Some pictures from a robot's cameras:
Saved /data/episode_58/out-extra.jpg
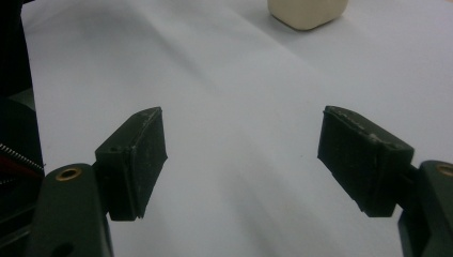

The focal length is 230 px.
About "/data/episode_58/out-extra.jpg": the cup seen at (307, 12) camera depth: 26.4 centimetres.
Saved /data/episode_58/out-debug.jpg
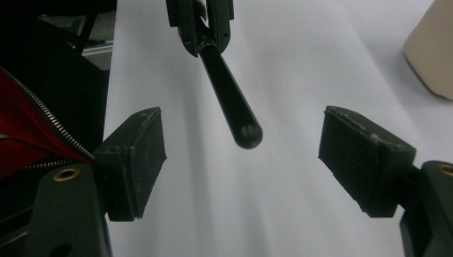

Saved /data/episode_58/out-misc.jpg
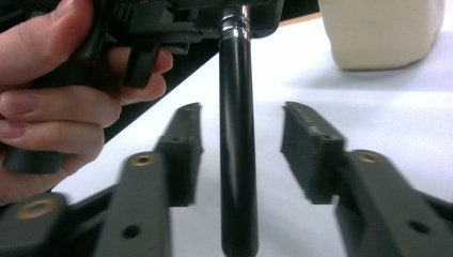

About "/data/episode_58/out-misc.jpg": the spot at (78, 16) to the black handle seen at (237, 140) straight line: 7.9 centimetres.
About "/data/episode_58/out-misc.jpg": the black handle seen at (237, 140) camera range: 8.8 centimetres.
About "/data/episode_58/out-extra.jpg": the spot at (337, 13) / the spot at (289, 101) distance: 15.0 centimetres.
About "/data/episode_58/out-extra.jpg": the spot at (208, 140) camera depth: 20.6 centimetres.
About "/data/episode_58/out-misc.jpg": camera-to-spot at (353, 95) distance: 21.6 centimetres.
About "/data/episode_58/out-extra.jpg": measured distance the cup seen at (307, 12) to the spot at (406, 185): 24.6 centimetres.
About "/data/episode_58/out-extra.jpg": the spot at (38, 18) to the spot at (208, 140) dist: 41.6 centimetres.
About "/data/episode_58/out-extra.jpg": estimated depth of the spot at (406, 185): 7.2 centimetres.
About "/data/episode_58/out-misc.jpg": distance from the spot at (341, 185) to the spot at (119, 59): 12.8 centimetres.
